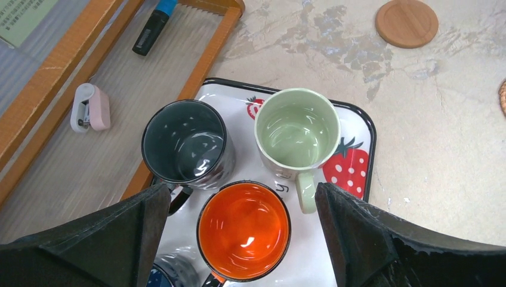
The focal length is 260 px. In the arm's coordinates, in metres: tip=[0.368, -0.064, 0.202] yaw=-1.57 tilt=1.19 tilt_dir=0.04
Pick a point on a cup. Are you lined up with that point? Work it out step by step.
Cup: at (298, 125)
Where the gripper would land if lowered vertically: (262, 216)
Error right in the image ≈ 0.048 m
Error up in the image ≈ 0.117 m
Image right, in the arm's axes = (cos(yaw), sin(yaw)) = (cos(-1.57), sin(-1.57)) = (0.001, -1.000)
Image up, in the arm's axes = (-sin(yaw), cos(yaw)) = (1.000, 0.001)
Move = error right × image right + error up × image up = 0.048 × (0.001, -1.000) + 0.117 × (1.000, 0.001) = (0.117, -0.048) m
Target = tip + move = (0.368, -0.064) + (0.117, -0.048) = (0.485, -0.112) m
Distance to move = √(0.117² + (-0.048)²) = 0.126 m
Lined up (within 0.02 m)? 0.126 ≥ 0.02, so no
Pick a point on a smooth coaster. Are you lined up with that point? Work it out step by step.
Smooth coaster: at (406, 18)
Where the gripper would land if lowered vertically: (262, 216)
Error right in the image ≈ 0.223 m
Error up in the image ≈ 0.293 m
Image right, in the arm's axes = (cos(yaw), sin(yaw)) = (cos(-1.57), sin(-1.57)) = (0.001, -1.000)
Image up, in the arm's axes = (-sin(yaw), cos(yaw)) = (1.000, 0.001)
Move = error right × image right + error up × image up = 0.223 × (0.001, -1.000) + 0.293 × (1.000, 0.001) = (0.293, -0.223) m
Target = tip + move = (0.368, -0.064) + (0.293, -0.223) = (0.661, -0.287) m
Distance to move = √(0.293² + (-0.223)²) = 0.368 m
Lined up (within 0.02 m)? 0.368 ≥ 0.02, so no
